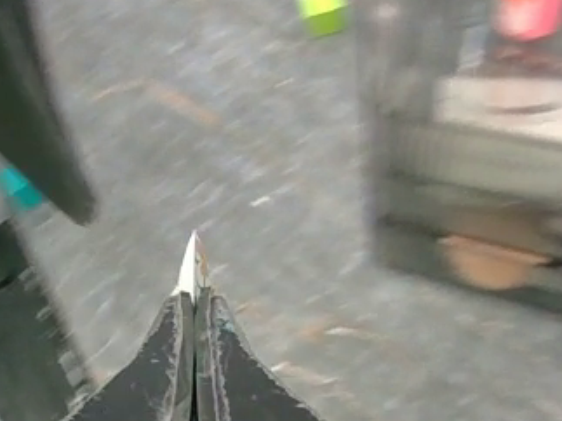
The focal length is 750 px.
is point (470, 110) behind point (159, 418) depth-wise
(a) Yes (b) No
(a) Yes
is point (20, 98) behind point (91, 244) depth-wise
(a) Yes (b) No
(b) No
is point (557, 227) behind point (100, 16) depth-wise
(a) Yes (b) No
(b) No
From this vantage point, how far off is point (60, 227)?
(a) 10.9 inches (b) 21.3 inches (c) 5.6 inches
(b) 21.3 inches
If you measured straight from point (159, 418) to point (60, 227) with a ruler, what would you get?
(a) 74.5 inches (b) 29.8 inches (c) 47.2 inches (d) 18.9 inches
(d) 18.9 inches
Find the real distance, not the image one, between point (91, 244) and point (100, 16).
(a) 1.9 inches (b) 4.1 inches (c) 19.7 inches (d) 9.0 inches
(d) 9.0 inches
